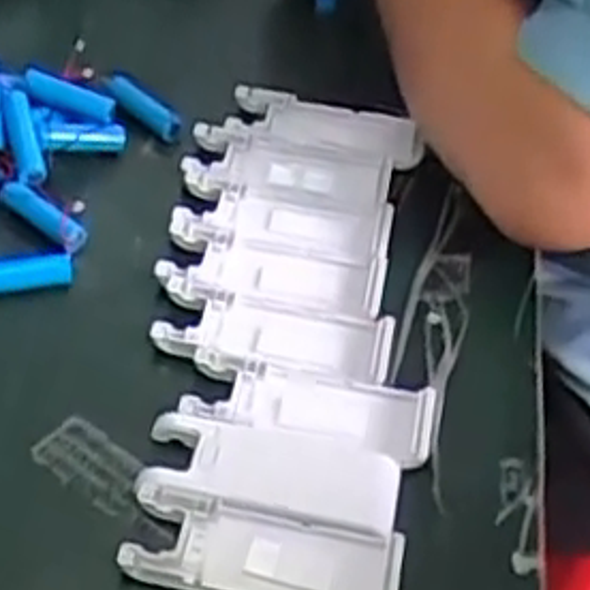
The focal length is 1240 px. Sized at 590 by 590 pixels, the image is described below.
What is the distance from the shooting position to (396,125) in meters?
0.678

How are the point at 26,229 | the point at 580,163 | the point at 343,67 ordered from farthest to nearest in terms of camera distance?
the point at 343,67
the point at 26,229
the point at 580,163

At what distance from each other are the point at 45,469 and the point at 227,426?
0.077 metres

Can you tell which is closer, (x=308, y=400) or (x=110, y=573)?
(x=110, y=573)

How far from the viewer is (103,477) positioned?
0.505 m

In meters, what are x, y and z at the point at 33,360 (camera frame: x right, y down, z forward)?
(-0.118, 0.029, 0.552)

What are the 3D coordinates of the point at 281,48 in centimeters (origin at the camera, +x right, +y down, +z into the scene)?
(-1.0, -17.0, 85.3)

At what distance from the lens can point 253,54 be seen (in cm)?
86.2

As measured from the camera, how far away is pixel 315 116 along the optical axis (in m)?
0.684

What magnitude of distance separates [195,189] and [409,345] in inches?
5.45

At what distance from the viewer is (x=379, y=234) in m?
0.610

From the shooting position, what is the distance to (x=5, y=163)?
61.6cm

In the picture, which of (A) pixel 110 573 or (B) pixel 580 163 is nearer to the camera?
(A) pixel 110 573

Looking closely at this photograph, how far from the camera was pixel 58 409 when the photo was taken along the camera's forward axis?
0.531 meters

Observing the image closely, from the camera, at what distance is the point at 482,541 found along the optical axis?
50.3 cm

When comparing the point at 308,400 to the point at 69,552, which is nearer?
the point at 69,552

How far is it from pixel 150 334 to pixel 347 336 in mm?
90

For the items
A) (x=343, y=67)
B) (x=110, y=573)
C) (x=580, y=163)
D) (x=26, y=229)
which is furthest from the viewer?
(x=343, y=67)

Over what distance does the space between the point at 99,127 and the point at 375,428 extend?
0.759 ft

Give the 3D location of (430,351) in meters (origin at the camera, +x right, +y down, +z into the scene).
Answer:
(0.063, 0.026, 0.579)

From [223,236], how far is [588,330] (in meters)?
0.259

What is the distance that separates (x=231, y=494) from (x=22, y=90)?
26.0 centimetres

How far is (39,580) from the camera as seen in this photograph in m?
0.469
